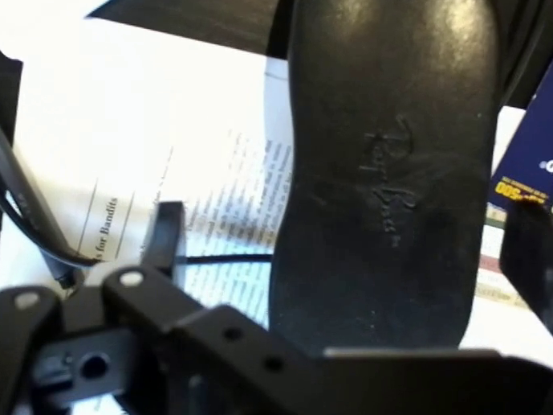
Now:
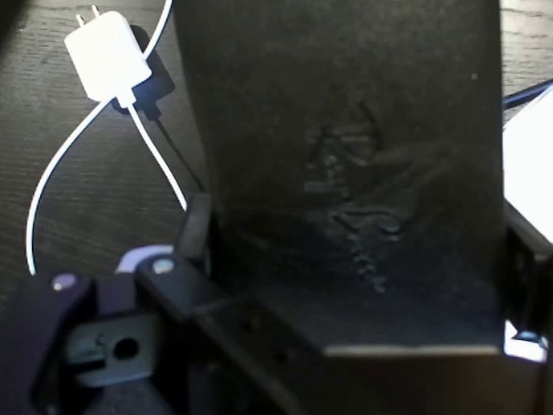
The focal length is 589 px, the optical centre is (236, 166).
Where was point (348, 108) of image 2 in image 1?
moved
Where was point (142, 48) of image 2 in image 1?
out of view
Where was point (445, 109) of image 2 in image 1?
moved
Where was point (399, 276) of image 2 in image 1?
moved
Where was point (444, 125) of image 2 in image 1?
moved
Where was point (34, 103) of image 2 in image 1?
out of view
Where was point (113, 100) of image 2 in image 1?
out of view
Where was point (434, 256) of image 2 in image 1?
moved
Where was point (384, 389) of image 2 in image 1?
on the gripper
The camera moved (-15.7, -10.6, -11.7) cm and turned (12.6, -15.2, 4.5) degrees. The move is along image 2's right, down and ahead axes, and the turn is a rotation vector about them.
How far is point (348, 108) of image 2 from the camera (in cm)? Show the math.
In image 1: it moved, so can't triangulate
Depth: about 12.5 cm
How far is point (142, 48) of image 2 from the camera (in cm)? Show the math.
In image 1: out of view, so can't triangulate
Depth: about 40.6 cm
